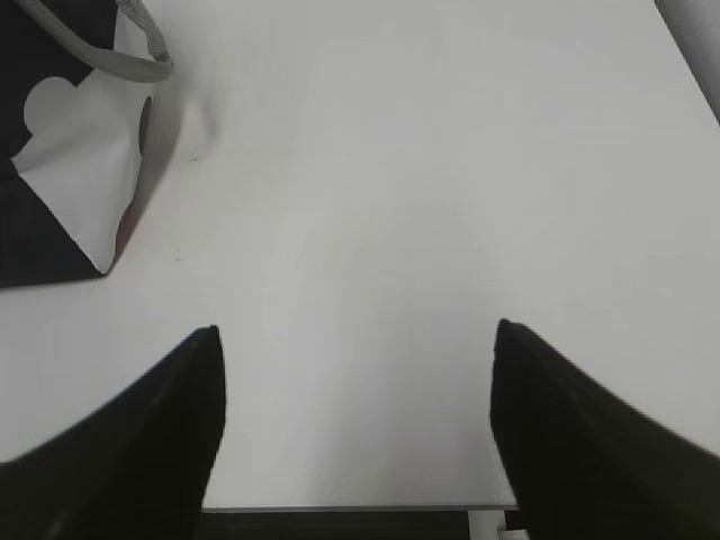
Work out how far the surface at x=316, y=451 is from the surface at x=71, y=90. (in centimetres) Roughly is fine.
27 cm.
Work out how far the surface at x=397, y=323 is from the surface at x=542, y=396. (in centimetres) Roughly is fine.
28 cm.
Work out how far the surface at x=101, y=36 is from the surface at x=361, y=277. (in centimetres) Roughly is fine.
23 cm.
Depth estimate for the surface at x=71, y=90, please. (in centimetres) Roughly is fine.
35 cm.
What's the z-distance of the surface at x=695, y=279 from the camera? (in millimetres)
385 mm.
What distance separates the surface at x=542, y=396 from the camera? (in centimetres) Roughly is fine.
9 cm.
